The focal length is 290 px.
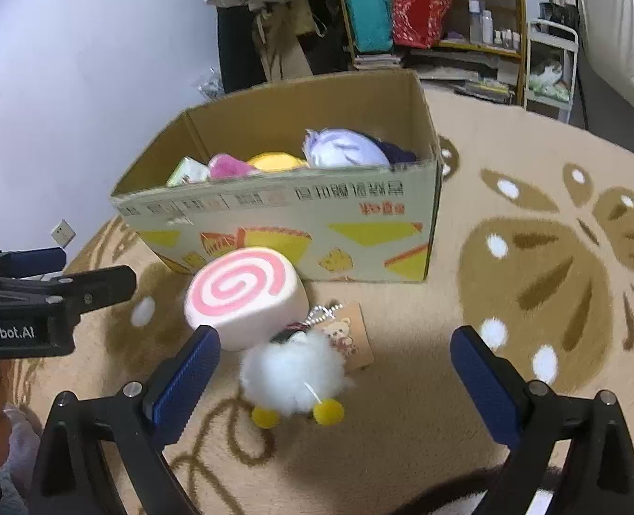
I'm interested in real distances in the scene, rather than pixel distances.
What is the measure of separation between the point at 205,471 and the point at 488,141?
0.45 meters

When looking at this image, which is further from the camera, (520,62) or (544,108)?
(544,108)

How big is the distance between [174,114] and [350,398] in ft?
4.26

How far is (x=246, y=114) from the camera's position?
0.26 metres

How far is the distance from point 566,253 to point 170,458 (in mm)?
362

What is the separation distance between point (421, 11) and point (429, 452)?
1.09m

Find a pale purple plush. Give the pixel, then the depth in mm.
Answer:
[346, 148], 174 mm

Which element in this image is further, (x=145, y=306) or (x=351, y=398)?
(x=145, y=306)

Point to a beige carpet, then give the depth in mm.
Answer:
[546,264], 180 mm

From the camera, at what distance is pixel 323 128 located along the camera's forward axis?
0.862 ft

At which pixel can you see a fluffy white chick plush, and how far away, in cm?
[293, 376], 15.2 cm

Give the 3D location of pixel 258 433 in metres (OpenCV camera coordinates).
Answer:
(-0.040, 0.117, 0.162)

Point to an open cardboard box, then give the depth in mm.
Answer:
(290, 227), 175 mm

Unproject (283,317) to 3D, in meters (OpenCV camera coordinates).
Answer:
(-0.022, 0.039, 0.181)

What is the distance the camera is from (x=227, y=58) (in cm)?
91.1

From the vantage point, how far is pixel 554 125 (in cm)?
30.8

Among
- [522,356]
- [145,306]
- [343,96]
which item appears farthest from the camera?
[145,306]

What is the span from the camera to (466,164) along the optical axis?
0.27m

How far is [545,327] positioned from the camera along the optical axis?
6.02 inches

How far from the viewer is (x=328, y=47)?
3.270 ft

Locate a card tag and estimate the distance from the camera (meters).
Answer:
(351, 334), 0.195 meters

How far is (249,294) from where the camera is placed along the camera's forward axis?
0.571 feet

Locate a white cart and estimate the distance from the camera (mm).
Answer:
[550,69], 591 mm
